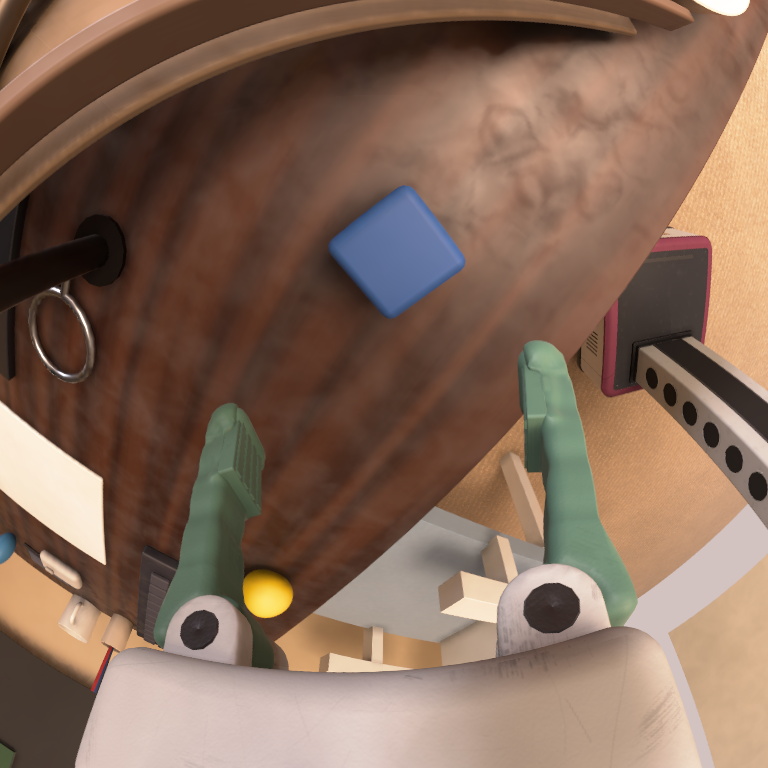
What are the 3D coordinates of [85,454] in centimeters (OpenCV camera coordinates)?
(-34.8, 8.2, 32.5)

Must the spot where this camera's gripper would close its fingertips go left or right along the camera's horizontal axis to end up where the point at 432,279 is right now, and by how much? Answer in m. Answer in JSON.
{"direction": "right", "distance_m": 0.026}

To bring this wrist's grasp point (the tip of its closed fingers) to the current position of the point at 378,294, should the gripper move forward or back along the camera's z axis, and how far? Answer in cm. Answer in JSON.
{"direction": "forward", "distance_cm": 5.2}

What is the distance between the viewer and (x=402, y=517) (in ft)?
1.145

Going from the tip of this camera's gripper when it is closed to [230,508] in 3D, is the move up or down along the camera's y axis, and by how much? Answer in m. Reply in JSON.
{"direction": "down", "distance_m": 0.029}

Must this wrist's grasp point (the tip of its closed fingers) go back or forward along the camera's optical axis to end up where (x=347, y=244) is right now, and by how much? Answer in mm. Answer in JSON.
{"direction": "forward", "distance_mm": 40}

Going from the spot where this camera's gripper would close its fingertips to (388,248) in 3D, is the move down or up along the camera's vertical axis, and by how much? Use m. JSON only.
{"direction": "up", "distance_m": 0.076}

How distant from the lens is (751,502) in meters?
0.402

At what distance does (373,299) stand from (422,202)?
0.057 meters

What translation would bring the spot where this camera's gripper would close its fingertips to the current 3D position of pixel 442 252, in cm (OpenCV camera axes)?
(3.1, -7.4, 4.1)

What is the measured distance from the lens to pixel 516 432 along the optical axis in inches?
48.04

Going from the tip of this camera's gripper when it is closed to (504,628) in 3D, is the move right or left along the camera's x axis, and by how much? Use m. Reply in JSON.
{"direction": "right", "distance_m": 0.020}

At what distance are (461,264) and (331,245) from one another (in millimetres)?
67

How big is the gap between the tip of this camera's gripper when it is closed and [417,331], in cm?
13.1

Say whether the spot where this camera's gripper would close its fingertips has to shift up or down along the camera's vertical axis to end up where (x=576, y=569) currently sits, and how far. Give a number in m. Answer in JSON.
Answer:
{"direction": "down", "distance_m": 0.023}

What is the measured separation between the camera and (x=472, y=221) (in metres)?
0.218

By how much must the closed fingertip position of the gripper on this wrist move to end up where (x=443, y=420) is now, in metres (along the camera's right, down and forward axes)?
(0.049, 0.021, 0.156)

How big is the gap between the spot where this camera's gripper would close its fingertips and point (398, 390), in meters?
0.144

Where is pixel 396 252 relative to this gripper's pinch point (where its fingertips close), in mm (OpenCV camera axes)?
(7, -74, 42)

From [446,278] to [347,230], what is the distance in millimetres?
57
